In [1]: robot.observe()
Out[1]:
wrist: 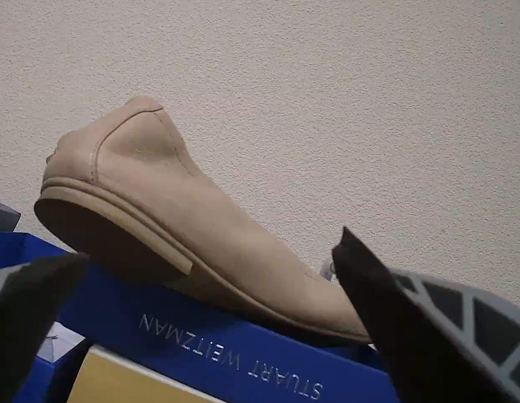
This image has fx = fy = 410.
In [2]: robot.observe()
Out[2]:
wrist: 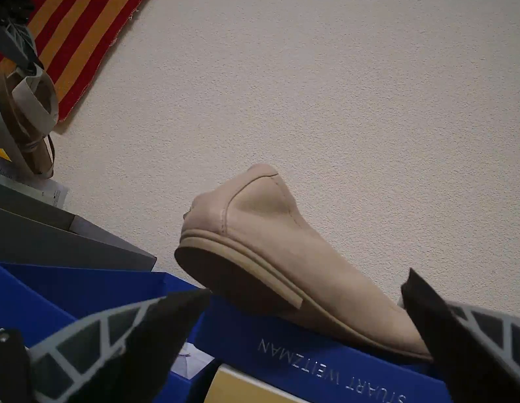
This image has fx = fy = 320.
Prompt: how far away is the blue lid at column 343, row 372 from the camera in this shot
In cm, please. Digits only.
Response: 15.0

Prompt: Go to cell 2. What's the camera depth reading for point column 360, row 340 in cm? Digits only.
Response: 15.3

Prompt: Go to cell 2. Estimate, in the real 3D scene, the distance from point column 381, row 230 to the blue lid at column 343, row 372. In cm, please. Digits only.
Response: 37.8

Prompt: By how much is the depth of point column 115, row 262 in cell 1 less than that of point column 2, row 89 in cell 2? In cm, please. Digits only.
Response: 14.7

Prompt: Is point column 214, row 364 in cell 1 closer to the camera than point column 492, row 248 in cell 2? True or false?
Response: true

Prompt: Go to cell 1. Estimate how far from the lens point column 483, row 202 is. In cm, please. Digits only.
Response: 54.9

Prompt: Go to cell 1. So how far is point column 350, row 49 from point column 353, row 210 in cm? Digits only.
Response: 21.5

